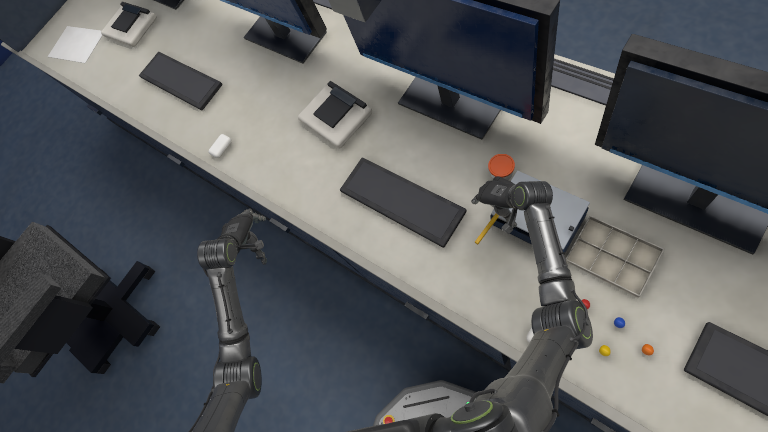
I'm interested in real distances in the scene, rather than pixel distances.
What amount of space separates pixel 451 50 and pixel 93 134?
287.7cm

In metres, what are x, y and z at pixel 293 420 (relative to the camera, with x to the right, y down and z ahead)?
(-0.420, 0.949, 2.224)

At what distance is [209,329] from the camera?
8.220 ft

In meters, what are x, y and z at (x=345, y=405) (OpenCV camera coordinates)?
(-0.176, 0.866, 2.190)

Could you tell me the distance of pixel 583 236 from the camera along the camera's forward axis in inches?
57.65

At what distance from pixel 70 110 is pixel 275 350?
245.0 cm

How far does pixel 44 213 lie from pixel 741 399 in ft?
12.050

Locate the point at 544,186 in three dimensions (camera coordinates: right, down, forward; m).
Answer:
(0.394, -0.072, 1.177)

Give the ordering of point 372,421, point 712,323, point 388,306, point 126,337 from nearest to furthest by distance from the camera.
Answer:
point 712,323, point 372,421, point 388,306, point 126,337

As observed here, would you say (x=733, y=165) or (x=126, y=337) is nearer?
(x=733, y=165)

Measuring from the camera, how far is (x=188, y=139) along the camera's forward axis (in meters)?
2.024

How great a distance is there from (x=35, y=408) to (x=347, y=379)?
177.6cm

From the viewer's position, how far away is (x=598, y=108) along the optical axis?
161.0 cm

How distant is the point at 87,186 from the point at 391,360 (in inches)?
91.08

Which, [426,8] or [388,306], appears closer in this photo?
[426,8]

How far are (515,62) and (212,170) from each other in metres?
1.242

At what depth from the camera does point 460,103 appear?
173.8cm

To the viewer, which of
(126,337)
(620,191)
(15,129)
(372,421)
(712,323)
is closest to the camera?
(712,323)

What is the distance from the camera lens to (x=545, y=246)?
1124mm

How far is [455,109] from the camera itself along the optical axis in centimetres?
173.4

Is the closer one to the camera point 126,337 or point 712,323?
point 712,323

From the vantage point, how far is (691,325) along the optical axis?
1309 millimetres

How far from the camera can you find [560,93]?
1.666 meters
